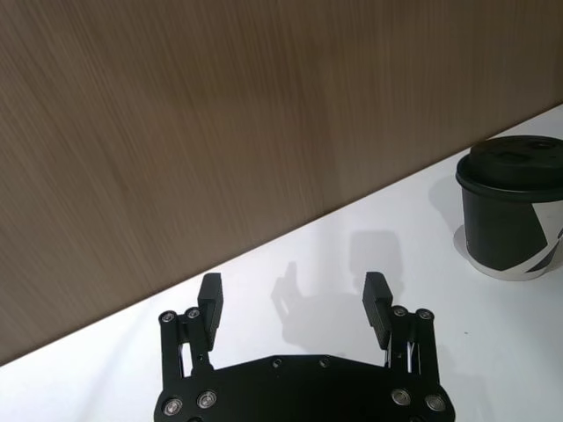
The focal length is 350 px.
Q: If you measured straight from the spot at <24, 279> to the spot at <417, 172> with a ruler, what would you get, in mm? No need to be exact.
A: about 488 millimeters
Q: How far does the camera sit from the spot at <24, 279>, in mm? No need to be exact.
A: about 316 millimeters
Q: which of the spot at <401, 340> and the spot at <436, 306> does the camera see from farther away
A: the spot at <436, 306>
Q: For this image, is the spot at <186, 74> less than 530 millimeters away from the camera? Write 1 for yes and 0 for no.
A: 1
